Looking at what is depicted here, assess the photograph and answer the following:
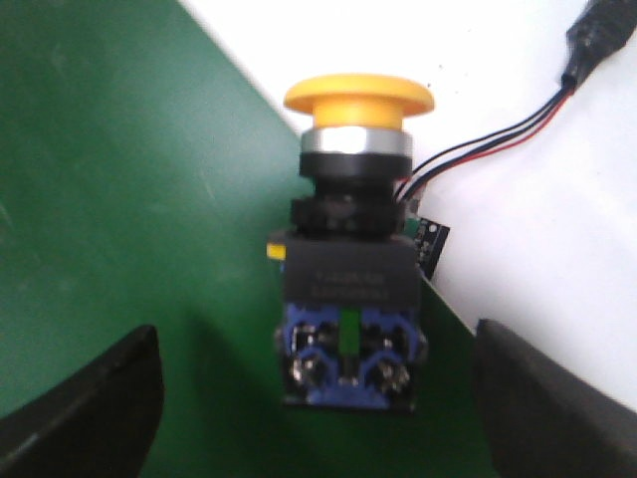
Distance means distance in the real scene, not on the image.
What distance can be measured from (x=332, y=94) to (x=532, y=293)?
15.0 centimetres

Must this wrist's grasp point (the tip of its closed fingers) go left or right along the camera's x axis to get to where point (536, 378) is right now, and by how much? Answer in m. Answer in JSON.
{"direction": "right", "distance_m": 0.036}

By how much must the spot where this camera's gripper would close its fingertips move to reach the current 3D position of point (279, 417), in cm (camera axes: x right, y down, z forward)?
(-1.4, 2.4, 2.7)

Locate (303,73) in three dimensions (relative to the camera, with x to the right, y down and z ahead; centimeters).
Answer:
(-0.5, -6.5, 20.6)

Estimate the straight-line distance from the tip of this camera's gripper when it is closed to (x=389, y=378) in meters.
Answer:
0.02

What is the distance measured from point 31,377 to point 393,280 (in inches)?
4.61

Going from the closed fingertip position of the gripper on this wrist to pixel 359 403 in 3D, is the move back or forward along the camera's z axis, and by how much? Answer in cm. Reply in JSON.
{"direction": "back", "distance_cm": 1.9}

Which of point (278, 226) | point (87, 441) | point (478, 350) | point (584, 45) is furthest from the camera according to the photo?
point (584, 45)

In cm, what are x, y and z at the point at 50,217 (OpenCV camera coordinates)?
(-7.7, -0.3, 14.4)

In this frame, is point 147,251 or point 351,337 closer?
point 351,337

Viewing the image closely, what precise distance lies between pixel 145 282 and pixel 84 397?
64 millimetres

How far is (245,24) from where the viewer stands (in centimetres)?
20.5

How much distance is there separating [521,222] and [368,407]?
0.14m

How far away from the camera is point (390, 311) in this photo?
0.10m

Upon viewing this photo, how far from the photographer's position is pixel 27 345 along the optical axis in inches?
5.76

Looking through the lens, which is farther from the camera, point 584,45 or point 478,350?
point 584,45

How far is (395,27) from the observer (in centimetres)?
20.4

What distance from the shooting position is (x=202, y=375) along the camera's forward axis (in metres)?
0.14

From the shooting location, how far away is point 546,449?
0.08m

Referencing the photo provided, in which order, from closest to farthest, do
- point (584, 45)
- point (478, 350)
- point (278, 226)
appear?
point (478, 350), point (278, 226), point (584, 45)

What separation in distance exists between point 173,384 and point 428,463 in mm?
77

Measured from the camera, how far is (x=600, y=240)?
0.20 meters

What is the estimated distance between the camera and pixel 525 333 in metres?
0.21

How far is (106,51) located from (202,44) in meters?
0.03

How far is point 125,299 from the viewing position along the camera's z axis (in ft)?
0.47

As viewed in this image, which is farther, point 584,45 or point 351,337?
point 584,45

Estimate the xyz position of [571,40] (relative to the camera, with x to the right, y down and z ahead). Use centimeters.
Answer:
(10.1, -7.4, 19.6)
